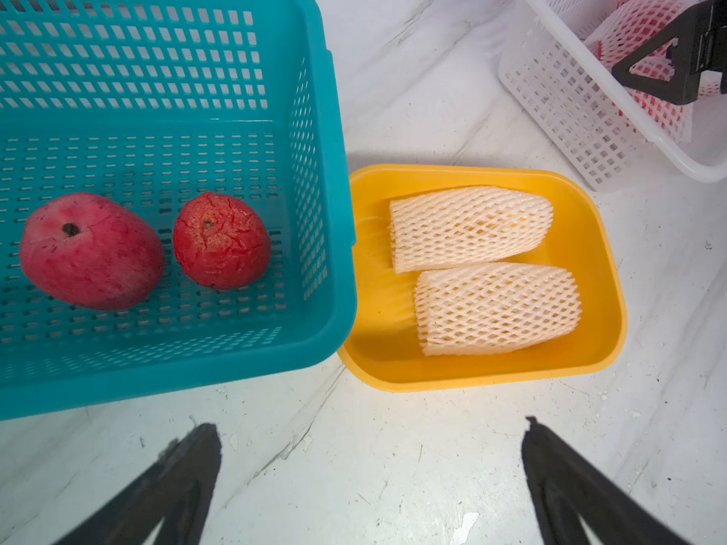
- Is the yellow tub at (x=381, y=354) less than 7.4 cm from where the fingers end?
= no
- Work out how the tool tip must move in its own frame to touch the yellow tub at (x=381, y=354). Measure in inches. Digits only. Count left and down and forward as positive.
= [-0.2, +3.8, +5.8]
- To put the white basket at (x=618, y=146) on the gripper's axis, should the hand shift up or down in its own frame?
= up
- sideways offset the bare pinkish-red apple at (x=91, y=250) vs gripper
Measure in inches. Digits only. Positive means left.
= +7.0
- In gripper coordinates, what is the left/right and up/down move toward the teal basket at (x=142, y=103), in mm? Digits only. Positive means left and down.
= [+210, -88]
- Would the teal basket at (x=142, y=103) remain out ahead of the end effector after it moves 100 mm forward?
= yes
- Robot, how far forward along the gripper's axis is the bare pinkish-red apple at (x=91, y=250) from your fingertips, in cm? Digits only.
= 11.4
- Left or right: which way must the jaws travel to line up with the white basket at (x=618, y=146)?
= right
